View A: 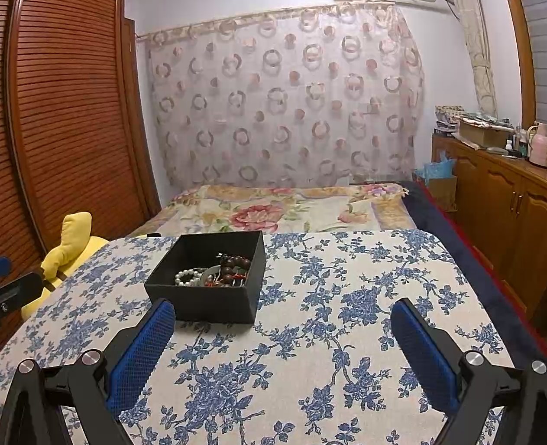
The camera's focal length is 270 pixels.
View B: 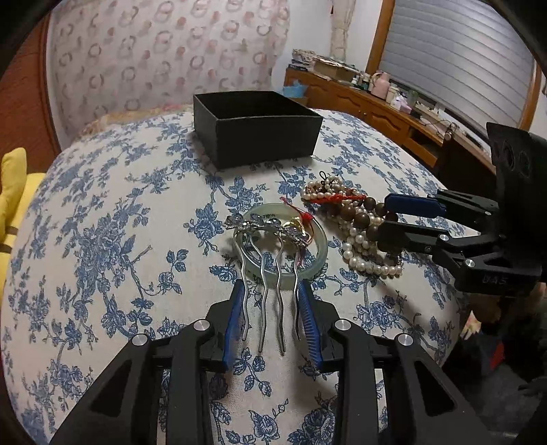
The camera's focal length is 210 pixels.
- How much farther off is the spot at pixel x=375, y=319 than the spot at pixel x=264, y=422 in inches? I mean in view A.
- My estimate is 4 inches.
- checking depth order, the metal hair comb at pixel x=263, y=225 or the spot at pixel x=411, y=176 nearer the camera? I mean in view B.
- It looks like the metal hair comb at pixel x=263, y=225 is nearer.
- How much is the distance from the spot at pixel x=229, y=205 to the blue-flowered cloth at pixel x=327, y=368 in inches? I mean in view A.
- About 50 inches apart.
